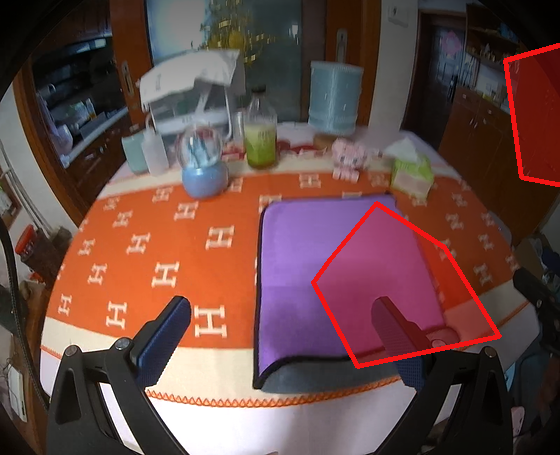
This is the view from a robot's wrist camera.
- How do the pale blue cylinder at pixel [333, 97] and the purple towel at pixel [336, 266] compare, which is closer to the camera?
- The purple towel
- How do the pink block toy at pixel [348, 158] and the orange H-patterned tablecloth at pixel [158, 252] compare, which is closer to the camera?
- The orange H-patterned tablecloth
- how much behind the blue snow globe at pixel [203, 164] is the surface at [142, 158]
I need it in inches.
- Approximately 3.8 inches
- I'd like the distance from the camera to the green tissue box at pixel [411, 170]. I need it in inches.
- Approximately 16.1 inches
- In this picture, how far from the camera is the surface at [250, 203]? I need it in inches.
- Approximately 16.7 inches
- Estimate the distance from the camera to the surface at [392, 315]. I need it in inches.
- Approximately 3.5 inches
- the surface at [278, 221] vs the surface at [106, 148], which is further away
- The surface at [106, 148]
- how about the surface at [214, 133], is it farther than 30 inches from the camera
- No
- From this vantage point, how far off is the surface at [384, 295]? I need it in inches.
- Approximately 11.3 inches
